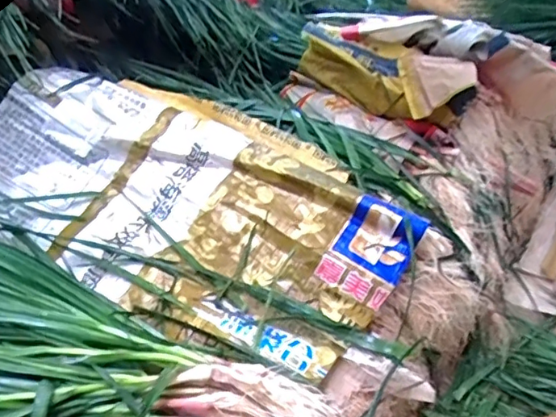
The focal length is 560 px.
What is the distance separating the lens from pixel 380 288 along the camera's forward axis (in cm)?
70.9

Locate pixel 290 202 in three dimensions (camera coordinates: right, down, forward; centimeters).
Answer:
(1.7, -0.9, 76.5)

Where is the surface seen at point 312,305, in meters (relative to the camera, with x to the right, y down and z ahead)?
(0.045, 0.124, 0.714)

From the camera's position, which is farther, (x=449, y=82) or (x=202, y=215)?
(x=449, y=82)

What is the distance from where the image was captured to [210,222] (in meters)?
0.761

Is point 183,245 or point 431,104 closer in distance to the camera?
point 183,245

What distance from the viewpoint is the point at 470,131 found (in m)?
0.986

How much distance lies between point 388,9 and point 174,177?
1.272 metres

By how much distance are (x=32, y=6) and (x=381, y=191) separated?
1.764 feet

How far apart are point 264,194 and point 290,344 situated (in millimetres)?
224

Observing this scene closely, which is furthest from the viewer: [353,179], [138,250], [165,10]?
[165,10]

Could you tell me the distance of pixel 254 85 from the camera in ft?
3.554

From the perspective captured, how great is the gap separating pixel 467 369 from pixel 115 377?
64.7cm

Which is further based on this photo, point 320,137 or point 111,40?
point 111,40

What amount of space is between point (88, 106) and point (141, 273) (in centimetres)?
27.4

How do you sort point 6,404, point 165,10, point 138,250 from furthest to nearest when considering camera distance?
point 165,10
point 138,250
point 6,404

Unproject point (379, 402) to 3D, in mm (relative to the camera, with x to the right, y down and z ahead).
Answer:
(117, 222, 634)

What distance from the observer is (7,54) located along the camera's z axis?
2.445 feet

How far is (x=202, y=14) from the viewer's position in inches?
38.15

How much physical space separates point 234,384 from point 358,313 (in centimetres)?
21.0

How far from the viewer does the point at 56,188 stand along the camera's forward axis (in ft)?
2.619

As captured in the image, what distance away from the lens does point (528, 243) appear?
4.230 ft

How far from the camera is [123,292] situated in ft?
2.255
